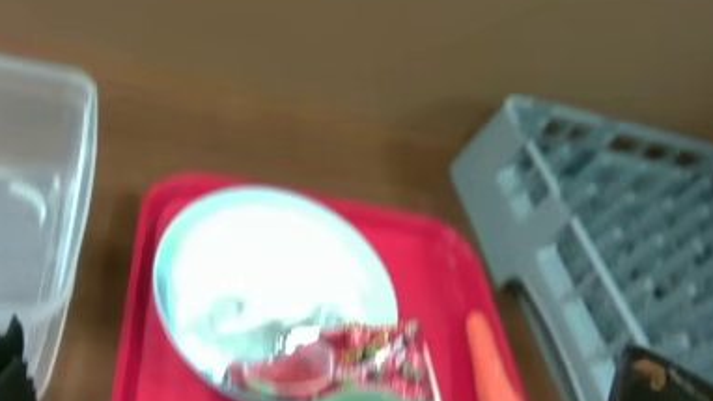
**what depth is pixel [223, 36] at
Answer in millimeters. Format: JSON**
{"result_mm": 559}

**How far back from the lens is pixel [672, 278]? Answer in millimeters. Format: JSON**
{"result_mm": 656}

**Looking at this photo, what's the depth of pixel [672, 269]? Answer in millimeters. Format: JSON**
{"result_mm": 656}

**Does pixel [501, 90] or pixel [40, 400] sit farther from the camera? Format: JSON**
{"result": "pixel [501, 90]"}

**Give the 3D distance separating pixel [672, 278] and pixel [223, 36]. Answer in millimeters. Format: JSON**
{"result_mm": 523}

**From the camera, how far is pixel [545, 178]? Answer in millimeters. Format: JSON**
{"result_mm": 540}

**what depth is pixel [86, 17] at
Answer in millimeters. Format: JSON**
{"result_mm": 524}

